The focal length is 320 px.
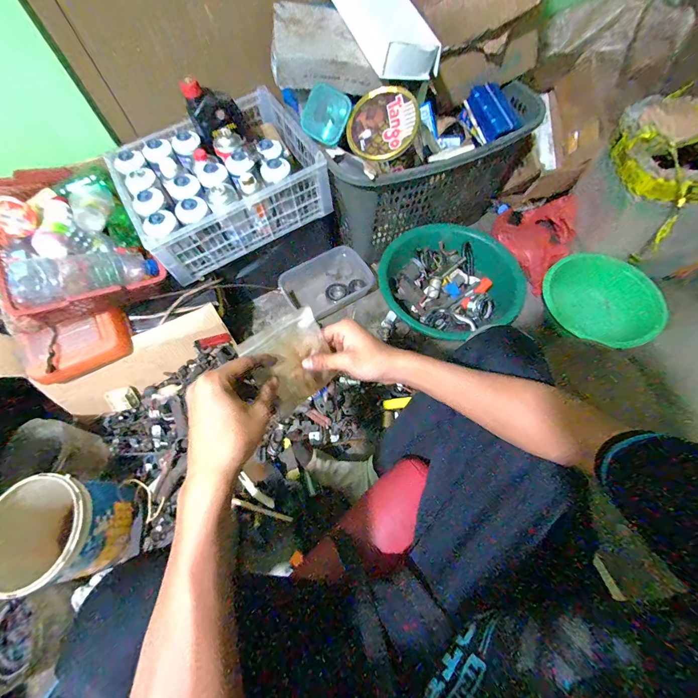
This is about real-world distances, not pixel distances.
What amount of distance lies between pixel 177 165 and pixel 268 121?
0.275m

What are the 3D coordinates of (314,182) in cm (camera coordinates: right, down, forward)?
(-7.9, -37.9, 73.1)

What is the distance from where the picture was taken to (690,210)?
2.288ft

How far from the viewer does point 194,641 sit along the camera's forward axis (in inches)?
8.59

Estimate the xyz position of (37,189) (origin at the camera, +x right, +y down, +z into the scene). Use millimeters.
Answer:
(-671, -344, 693)

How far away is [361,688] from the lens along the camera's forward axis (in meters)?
0.314

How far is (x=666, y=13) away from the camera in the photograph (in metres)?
0.814

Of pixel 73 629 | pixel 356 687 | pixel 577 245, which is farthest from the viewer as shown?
pixel 577 245

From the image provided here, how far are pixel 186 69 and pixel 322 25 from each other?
1.058 ft

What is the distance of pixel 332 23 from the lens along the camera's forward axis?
683 mm

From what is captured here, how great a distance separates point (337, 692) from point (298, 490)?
1.284 ft

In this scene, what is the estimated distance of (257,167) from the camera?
2.341ft

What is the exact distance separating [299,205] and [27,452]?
796mm

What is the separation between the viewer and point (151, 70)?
0.712 meters

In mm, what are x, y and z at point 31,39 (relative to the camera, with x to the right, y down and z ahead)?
(-579, -564, 585)

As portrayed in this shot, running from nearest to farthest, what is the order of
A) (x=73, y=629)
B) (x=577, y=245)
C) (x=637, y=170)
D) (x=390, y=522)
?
(x=390, y=522), (x=73, y=629), (x=637, y=170), (x=577, y=245)

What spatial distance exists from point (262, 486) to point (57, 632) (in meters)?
0.423

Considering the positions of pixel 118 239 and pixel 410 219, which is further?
pixel 410 219

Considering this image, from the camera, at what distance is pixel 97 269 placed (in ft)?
2.061

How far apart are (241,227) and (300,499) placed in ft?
2.020

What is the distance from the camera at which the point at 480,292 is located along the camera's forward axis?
845 millimetres

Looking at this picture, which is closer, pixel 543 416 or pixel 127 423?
pixel 543 416

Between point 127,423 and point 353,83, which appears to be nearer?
point 353,83
